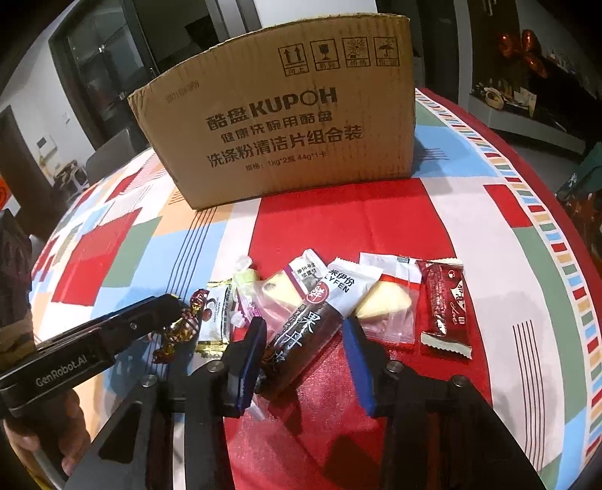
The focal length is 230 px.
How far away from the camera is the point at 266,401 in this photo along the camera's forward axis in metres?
0.110

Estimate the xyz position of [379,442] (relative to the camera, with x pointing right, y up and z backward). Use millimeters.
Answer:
(39, -95, -88)

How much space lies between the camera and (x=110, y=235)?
0.278 meters

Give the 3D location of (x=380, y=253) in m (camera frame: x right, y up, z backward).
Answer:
(0.053, 0.004, -0.157)

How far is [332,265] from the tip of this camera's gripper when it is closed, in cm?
3.7

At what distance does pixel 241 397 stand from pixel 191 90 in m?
0.195

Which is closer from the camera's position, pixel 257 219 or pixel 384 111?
pixel 384 111

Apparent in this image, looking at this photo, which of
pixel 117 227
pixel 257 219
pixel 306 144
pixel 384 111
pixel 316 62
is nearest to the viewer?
pixel 316 62

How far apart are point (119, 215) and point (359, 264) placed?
1.351ft

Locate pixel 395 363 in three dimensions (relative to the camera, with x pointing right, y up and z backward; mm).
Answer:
(34, -39, -76)

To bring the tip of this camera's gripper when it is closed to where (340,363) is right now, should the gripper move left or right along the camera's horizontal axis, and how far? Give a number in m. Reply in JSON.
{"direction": "right", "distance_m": 0.019}

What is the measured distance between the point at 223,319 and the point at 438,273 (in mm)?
138

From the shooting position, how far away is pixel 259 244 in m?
0.187

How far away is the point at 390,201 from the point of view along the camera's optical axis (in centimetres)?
18.5

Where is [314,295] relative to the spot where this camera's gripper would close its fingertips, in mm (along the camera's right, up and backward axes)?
(4, 16, 2)

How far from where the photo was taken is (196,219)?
0.231 meters

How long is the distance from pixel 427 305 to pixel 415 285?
1.4 centimetres

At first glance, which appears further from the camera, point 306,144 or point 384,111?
point 306,144

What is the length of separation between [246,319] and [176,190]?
0.830ft

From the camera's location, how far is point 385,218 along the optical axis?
0.176m

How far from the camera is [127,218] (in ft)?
0.954

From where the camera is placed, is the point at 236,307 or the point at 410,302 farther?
the point at 236,307

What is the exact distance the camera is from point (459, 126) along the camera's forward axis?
257 mm

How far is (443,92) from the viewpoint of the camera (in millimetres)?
1888

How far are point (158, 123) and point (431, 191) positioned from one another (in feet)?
0.819

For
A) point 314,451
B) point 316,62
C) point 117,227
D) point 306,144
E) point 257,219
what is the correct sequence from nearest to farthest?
point 314,451 → point 316,62 → point 306,144 → point 257,219 → point 117,227

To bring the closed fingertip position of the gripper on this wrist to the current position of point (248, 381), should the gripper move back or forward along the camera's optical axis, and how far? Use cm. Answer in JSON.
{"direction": "back", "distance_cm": 5.2}
